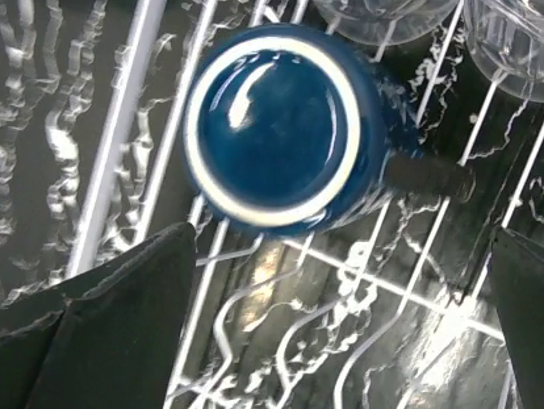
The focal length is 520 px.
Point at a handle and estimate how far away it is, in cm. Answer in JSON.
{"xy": [427, 174], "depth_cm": 20.4}
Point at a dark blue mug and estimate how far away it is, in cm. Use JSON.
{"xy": [300, 132], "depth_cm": 19.2}
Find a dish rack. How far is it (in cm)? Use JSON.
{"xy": [334, 362], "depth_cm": 30.7}
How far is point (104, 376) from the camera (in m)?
0.094
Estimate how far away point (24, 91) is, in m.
0.348
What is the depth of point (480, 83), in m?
0.273
